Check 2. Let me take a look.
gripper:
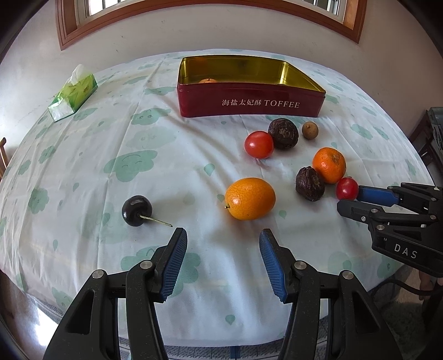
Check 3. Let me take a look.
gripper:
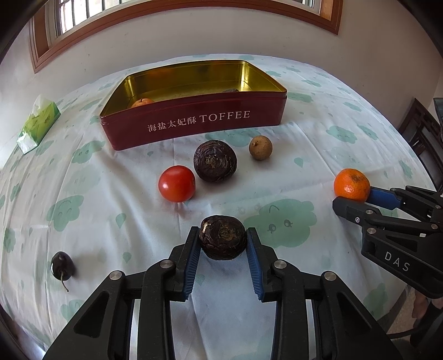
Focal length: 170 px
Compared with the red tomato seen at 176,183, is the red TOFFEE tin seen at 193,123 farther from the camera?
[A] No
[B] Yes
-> B
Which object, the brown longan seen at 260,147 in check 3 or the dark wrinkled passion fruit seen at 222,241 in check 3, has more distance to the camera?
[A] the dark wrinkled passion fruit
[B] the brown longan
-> B
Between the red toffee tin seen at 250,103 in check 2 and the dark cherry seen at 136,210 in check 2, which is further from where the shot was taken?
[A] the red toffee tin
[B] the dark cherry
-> A
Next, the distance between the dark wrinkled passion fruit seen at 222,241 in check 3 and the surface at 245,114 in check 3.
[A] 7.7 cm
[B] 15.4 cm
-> B
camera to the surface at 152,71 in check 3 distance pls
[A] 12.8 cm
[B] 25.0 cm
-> B
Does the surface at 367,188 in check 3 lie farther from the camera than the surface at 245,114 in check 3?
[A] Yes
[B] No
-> B
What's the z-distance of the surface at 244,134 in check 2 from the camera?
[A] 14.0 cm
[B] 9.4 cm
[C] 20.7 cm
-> C
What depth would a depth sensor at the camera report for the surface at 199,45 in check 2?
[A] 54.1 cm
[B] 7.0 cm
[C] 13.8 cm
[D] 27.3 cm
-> A
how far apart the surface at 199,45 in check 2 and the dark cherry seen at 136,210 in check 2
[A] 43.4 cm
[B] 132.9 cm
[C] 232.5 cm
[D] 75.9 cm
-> D
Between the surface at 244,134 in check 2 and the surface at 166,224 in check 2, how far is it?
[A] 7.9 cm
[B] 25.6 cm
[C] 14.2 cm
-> C
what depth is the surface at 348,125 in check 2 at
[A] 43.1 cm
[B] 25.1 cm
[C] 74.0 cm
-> B
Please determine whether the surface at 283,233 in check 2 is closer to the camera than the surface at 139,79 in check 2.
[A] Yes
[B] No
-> A
